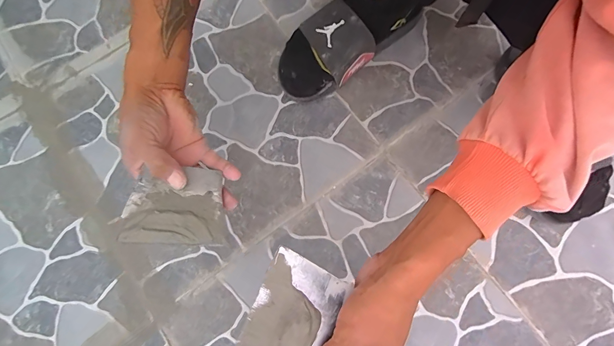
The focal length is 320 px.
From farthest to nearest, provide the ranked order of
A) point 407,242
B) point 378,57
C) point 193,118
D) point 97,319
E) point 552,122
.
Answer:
point 378,57 > point 97,319 > point 193,118 > point 407,242 > point 552,122

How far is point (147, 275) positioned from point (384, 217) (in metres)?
0.340

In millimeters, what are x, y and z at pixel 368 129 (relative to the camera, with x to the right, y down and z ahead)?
(95, -67, 493)

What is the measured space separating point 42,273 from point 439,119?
0.611 m

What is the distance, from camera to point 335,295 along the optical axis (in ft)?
0.974

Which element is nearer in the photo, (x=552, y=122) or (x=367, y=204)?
(x=552, y=122)

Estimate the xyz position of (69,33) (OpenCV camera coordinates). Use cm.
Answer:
(-39.9, -23.4, 54.2)

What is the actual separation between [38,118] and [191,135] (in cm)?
33.2

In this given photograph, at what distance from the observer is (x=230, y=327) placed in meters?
0.428

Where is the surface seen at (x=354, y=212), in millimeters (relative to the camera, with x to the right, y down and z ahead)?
(68, 57, 462)

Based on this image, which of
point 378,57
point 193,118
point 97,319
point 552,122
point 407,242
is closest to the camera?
point 552,122

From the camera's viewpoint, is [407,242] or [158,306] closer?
[407,242]

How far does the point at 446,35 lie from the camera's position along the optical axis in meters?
0.518

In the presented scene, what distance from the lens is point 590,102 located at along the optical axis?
21.7 centimetres

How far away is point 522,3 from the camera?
0.349 meters

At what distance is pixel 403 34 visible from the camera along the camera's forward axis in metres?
0.522

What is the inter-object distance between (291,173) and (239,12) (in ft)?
0.989

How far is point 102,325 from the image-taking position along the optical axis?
427mm

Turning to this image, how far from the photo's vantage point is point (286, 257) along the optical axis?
30.0 centimetres

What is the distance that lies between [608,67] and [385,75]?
0.322 m

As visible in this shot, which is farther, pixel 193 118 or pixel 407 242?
pixel 193 118

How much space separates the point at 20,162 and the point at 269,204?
1.247 feet

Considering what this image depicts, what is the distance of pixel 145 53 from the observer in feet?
1.085
